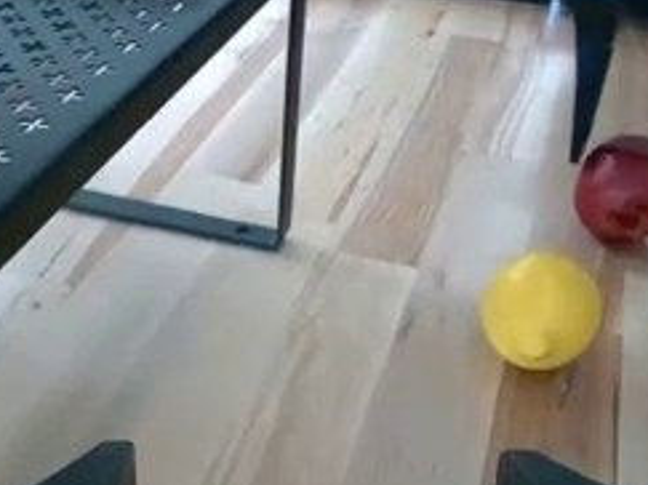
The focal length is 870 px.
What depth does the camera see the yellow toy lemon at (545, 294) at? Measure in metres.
0.317m
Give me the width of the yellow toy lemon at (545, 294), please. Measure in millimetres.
44mm
